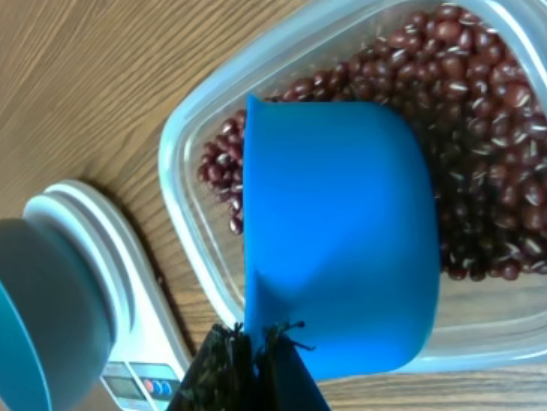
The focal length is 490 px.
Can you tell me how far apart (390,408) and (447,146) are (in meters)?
0.173

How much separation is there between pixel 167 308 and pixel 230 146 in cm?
20.6

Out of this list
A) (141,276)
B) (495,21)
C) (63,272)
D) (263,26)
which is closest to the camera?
(495,21)

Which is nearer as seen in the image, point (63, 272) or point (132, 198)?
point (63, 272)

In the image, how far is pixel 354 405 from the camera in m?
0.292

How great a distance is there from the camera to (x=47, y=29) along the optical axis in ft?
1.183

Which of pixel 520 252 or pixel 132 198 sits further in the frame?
pixel 132 198

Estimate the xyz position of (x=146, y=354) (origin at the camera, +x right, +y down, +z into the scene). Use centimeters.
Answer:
(-10.2, 11.8, 39.1)

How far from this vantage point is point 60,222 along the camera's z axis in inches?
14.31

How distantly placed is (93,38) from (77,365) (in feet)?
0.733

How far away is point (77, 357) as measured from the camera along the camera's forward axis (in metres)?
0.330

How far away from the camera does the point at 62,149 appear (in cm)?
40.9

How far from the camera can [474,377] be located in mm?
233

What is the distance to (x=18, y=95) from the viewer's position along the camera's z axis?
1.398 ft

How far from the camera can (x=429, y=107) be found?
160 mm

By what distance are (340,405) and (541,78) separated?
241 millimetres

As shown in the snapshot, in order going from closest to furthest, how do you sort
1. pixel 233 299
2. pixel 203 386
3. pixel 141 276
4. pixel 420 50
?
pixel 203 386
pixel 420 50
pixel 233 299
pixel 141 276

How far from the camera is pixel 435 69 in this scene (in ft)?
0.500

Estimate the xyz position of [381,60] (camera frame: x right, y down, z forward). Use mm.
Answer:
(36, -49, 163)

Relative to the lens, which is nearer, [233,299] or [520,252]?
[520,252]

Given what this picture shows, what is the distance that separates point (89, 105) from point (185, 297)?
161 mm

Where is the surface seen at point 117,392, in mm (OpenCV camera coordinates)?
(-147, 175, 462)

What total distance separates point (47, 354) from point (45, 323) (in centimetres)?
1.9
